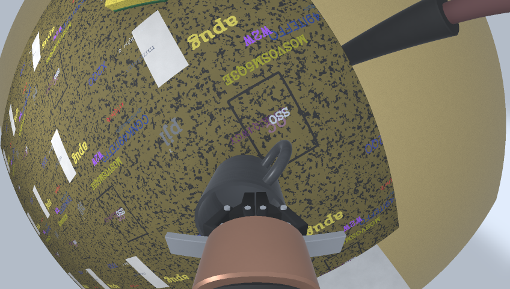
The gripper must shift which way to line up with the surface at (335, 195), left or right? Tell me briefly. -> Right, as far as I can tell.
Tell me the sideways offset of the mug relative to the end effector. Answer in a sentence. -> My estimate is 0.008 m left.
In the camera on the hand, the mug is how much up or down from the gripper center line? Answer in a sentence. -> Go 0.026 m up.
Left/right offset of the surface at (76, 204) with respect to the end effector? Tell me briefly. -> Close to 0.365 m left.
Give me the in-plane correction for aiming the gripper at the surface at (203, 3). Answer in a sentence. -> Move the gripper 0.062 m left and 0.208 m up.
